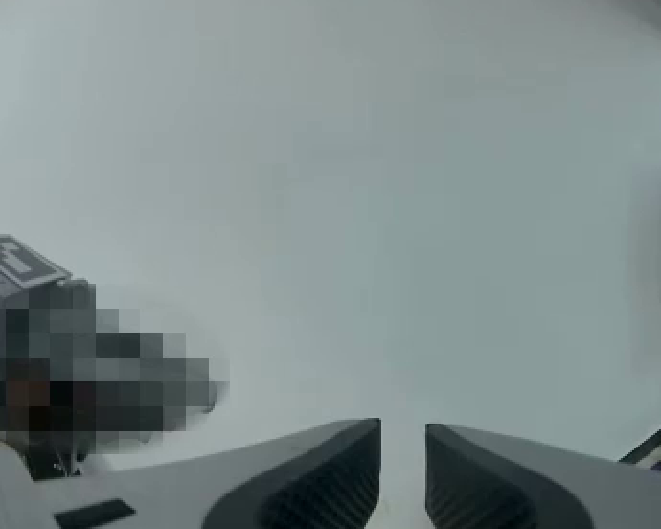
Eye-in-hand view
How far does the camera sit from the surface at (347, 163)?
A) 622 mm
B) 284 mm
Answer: A)
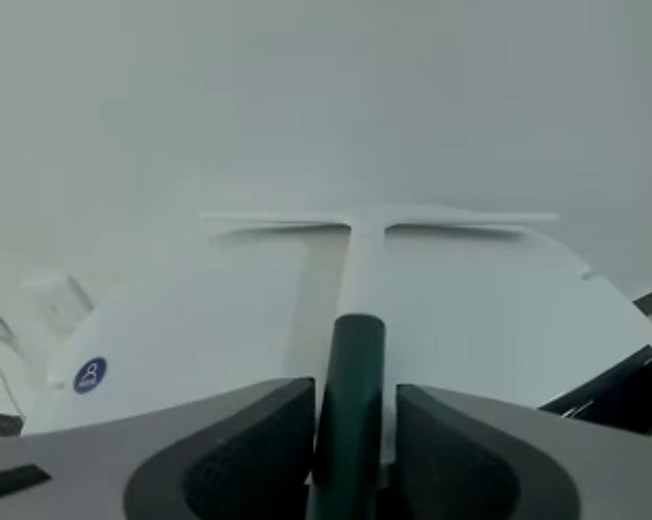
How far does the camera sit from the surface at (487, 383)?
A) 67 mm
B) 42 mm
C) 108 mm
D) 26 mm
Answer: C)
